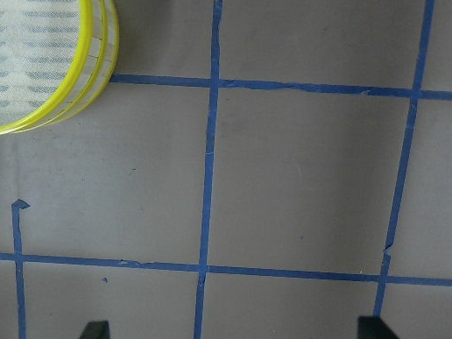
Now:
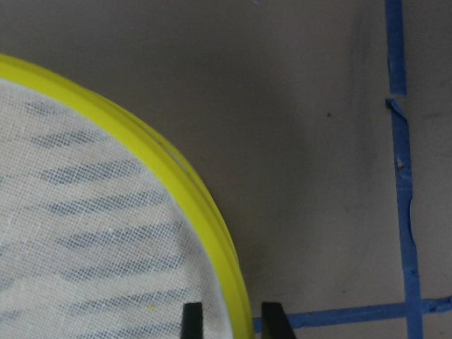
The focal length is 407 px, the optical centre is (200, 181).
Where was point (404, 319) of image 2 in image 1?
[208, 88]
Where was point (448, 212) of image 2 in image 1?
[239, 31]
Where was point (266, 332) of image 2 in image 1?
on the gripper
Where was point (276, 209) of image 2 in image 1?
[147, 14]
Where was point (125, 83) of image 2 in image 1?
out of view
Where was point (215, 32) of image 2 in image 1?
out of view
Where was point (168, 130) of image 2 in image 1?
out of view
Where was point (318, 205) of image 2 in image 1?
[170, 15]
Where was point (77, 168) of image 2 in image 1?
out of view
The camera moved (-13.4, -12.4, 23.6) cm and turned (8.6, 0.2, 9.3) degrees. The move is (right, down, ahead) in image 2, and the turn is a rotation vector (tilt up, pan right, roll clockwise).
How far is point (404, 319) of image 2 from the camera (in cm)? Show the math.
In image 1: (208, 88)
Lens distortion: small
Corrected for the turn = (208, 88) rotated by (-8.6, -0.2, -9.3) degrees = (197, 150)
Disparity in x = 197 - 404 = -207 px
Pixels from centre = 197 - 200 = -3 px
Depth = (focal length * move right - pixels from centre * move ahead) / disparity = (407 * (-13.4) - (-3) * 23.6) / (-207) = (-5453.8 - (-70.8)) / (-207) = -5383 / (-207) = 26.0 cm
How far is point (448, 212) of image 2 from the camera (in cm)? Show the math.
In image 1: (239, 31)
Lens distortion: small
Corrected for the turn = (239, 31) rotated by (-8.6, -0.2, -9.3) degrees = (217, 93)
Disparity in x = 217 - 448 = -231 px
Pixels from centre = 217 - 200 = 17 px
Depth = (focal length * move right - pixels from centre * move ahead) / disparity = (407 * (-13.4) - 17 * 23.6) / (-231) = (-5453.8 - 401.2) / (-231) = -5855 / (-231) = 25.3 cm
